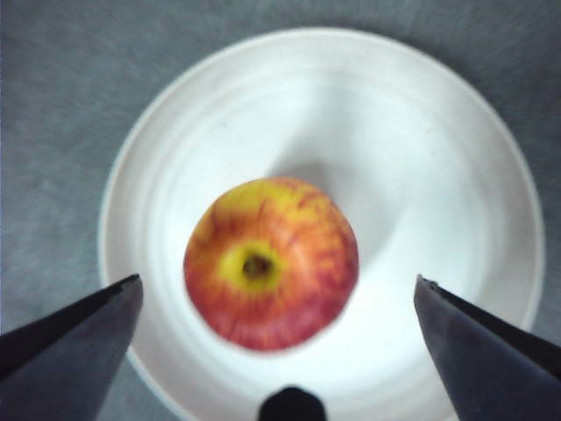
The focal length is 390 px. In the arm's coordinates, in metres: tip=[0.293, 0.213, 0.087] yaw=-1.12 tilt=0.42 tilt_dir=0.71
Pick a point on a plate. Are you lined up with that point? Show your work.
Plate: pixel (349, 111)
Where the gripper would land: (288, 283)
Offset right in the image ≈ 0.023 m
Offset up in the image ≈ 0.078 m
Image right, in the arm's axes = (cos(yaw), sin(yaw)) = (cos(-1.12), sin(-1.12)) = (0.436, -0.900)
Image up, in the arm's axes = (-sin(yaw), cos(yaw)) = (0.900, 0.436)
Move = offset right · image right + offset up · image up = 0.023 · (0.436, -0.900) + 0.078 · (0.900, 0.436) = (0.080, 0.013) m
Target = tip + move = (0.293, 0.213) + (0.080, 0.013) = (0.373, 0.226) m
Length of the move = √(0.080² + 0.013²) = 0.081 m
Lined up (within 0.02 m)? 0.081 ≥ 0.02, so no
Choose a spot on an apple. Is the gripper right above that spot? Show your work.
Apple: pixel (272, 262)
Where the gripper would land: (288, 283)
Offset right in the image ≈ -0.005 m
Offset up in the image ≈ 0.007 m
Image right, in the arm's axes = (cos(yaw), sin(yaw)) = (cos(-1.12), sin(-1.12)) = (0.436, -0.900)
Image up, in the arm's axes = (-sin(yaw), cos(yaw)) = (0.900, 0.436)
Move = offset right · image right + offset up · image up = -0.005 · (0.436, -0.900) + 0.007 · (0.900, 0.436) = (0.004, 0.008) m
Target = tip + move = (0.293, 0.213) + (0.004, 0.008) = (0.297, 0.221) m
Length of the move = √(0.004² + 0.008²) = 0.009 m
Lined up (within 0.02 m)? 0.009 < 0.02, so yes
